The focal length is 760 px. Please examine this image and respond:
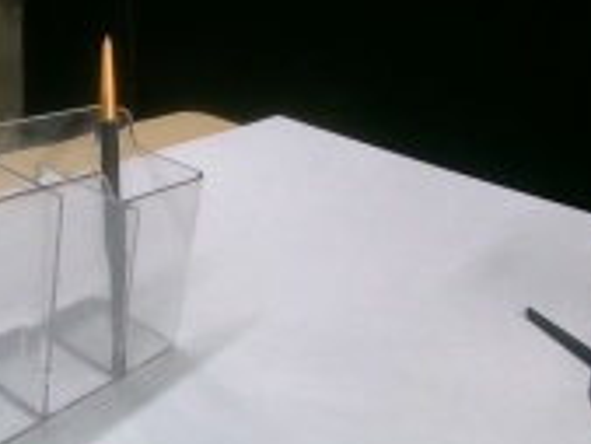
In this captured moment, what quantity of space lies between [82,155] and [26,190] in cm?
9.4

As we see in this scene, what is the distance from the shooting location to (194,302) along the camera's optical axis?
388 millimetres

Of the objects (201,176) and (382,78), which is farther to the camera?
(382,78)

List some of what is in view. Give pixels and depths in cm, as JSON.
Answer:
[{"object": "holder", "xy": [26, 281], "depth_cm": 24.0}, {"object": "pen", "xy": [110, 218], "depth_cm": 26.8}]

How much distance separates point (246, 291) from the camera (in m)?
0.410

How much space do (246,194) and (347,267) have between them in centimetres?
11.4

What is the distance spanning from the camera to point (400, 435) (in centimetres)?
32.5

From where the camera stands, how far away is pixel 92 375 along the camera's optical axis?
295 mm

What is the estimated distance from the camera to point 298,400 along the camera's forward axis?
331mm

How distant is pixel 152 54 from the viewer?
5.330 ft

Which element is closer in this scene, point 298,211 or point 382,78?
point 298,211

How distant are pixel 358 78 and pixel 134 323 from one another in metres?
1.177

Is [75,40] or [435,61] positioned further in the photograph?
[75,40]

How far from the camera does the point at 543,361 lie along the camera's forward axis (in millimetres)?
407

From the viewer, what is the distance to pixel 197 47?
160.8 cm

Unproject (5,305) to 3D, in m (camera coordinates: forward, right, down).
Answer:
(0.236, -0.095, 0.027)

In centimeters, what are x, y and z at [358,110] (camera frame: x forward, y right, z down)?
(145.1, 10.9, -20.8)

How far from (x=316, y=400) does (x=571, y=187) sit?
105.0 cm
